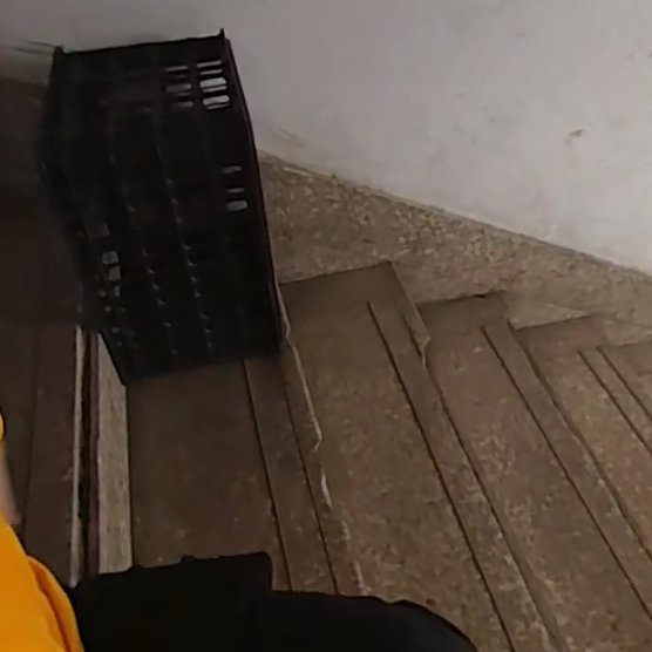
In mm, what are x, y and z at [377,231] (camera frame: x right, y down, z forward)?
(118, -219, 1617)

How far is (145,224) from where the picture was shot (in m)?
1.008

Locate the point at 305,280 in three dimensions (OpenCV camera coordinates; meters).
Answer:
(-0.050, -0.109, 1.686)

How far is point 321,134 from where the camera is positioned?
1.508m

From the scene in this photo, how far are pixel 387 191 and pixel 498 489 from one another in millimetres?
695

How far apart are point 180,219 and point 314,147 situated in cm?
58.1

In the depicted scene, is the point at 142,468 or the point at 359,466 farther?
the point at 359,466

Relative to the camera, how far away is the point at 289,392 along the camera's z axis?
116.5cm

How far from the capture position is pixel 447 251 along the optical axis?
68.17 inches

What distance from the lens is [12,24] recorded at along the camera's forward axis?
1168 mm

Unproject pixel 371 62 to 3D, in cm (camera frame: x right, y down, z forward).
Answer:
(9.5, -55.1, 145.7)

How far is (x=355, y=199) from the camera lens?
1.545 meters

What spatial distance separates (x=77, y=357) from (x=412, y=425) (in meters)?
0.615

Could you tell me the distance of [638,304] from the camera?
82.82 inches

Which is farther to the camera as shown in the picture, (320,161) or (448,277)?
(448,277)

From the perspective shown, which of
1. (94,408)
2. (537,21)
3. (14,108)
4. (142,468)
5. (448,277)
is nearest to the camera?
(94,408)

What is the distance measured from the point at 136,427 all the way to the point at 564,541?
81.6 centimetres

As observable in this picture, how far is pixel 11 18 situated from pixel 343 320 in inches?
33.97

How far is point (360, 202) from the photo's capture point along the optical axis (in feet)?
5.093

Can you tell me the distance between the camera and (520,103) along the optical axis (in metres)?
1.493

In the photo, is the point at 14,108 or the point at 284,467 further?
the point at 14,108

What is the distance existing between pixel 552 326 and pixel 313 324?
2.673ft

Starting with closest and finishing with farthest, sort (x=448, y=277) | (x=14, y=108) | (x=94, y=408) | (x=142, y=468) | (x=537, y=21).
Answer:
(x=94, y=408), (x=142, y=468), (x=14, y=108), (x=537, y=21), (x=448, y=277)
